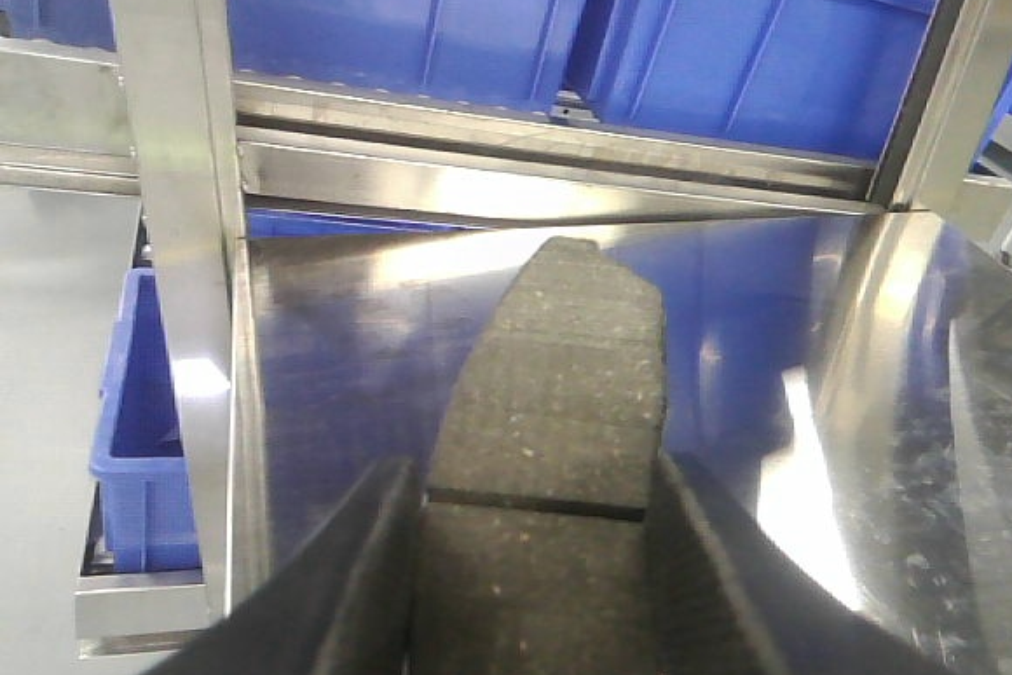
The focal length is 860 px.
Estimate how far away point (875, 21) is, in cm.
77.8
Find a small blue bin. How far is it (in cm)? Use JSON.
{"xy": [770, 30], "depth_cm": 75.9}
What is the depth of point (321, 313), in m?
0.557
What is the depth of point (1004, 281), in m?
0.694
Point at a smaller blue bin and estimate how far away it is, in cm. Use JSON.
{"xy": [136, 461], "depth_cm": 80.9}
